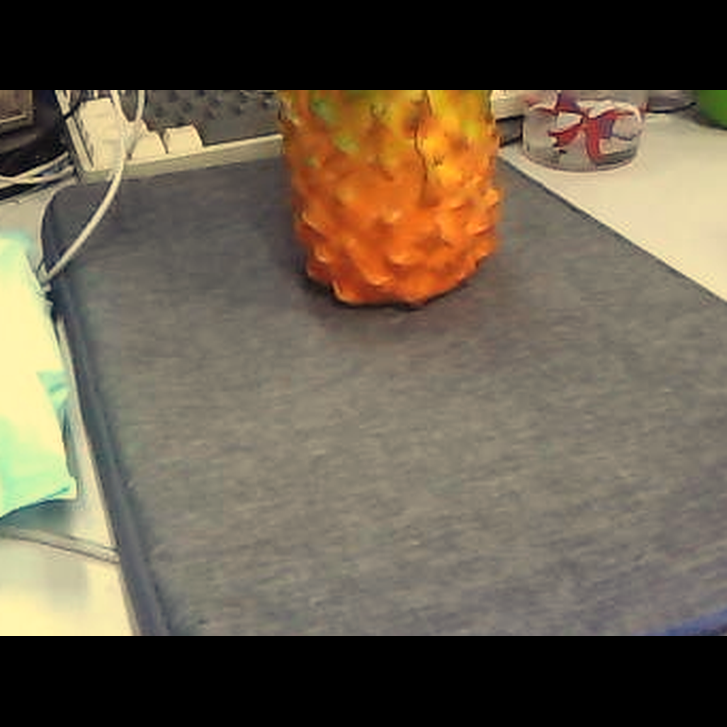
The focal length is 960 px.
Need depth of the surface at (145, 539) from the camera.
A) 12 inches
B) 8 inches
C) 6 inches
A
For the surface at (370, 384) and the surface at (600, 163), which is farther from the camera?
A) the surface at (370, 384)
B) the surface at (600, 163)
B
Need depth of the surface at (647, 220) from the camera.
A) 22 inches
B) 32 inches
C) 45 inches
A
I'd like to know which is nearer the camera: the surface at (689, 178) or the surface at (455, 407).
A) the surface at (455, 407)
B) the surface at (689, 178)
A
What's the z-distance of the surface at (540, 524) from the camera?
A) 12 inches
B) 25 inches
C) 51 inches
A
